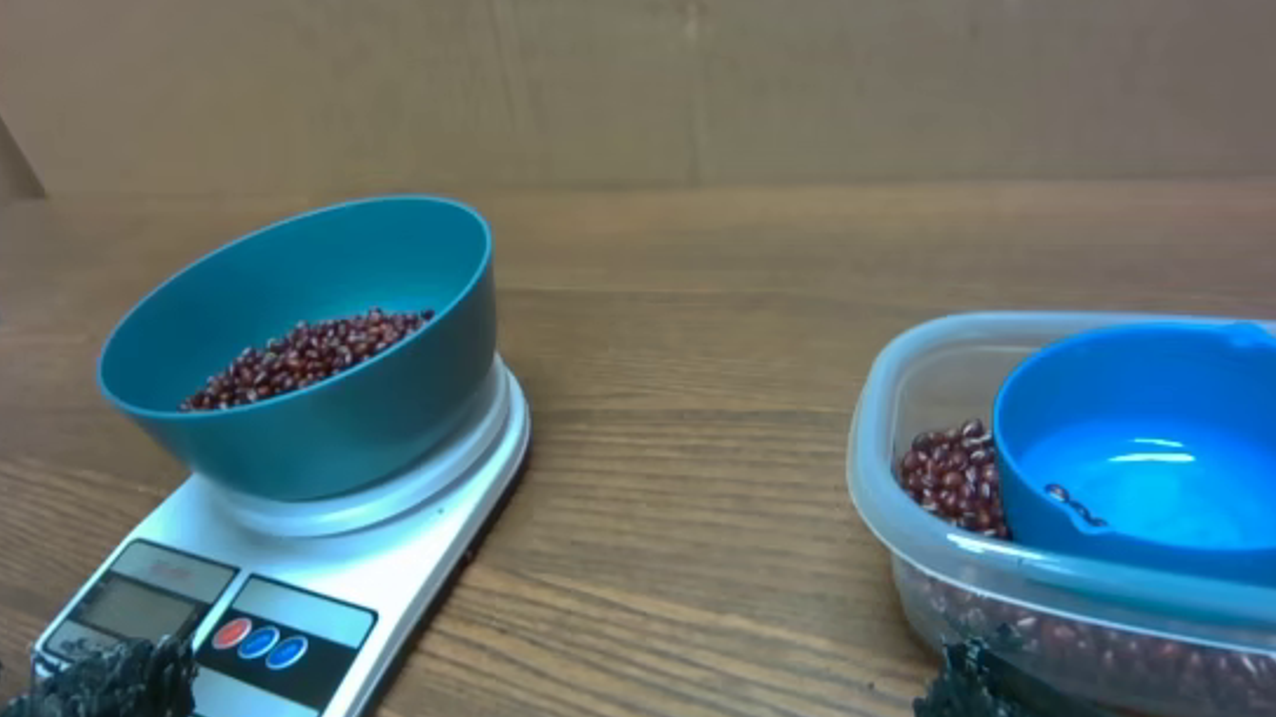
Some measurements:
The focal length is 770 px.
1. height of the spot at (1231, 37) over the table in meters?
Its height is 0.078 metres.
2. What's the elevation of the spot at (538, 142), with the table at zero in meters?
It's 0.035 metres up.
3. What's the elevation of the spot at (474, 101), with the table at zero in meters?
It's 0.071 metres up.
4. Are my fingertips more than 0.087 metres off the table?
yes
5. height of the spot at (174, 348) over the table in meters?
Its height is 0.080 metres.
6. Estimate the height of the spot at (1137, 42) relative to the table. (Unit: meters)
Its height is 0.079 metres.
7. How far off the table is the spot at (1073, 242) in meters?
It's 0.000 metres up.
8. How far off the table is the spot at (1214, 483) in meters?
Its height is 0.040 metres.
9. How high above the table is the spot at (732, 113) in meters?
Its height is 0.051 metres.
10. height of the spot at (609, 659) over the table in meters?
Its height is 0.000 metres.
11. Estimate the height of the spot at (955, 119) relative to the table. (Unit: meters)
Its height is 0.041 metres.
